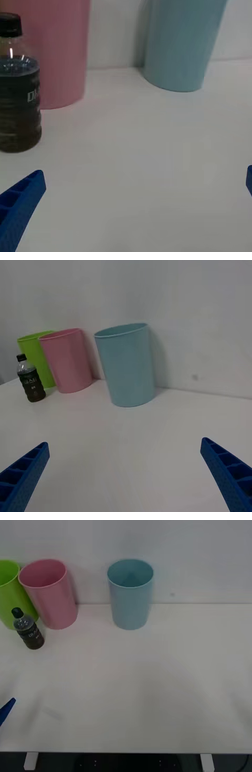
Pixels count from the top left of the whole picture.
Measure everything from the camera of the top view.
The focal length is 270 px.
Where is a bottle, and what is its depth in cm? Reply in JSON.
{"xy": [12, 85], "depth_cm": 32.4}
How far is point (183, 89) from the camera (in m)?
0.624
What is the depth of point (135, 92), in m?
0.596
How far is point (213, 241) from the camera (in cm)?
29.6
